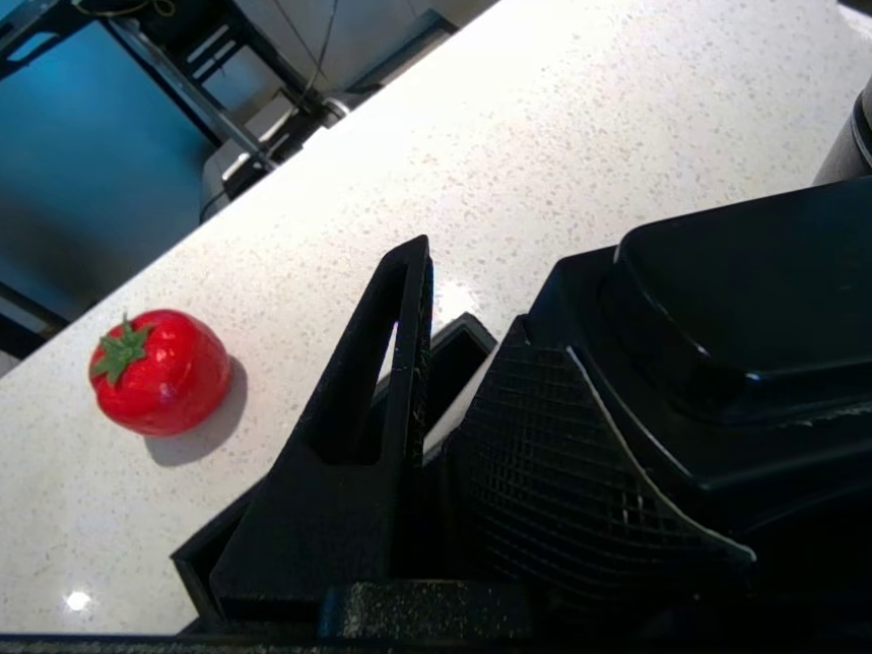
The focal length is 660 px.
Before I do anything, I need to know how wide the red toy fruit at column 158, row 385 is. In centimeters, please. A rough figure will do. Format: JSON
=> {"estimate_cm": 7}
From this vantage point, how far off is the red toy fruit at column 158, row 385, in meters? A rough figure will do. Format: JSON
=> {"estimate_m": 0.38}
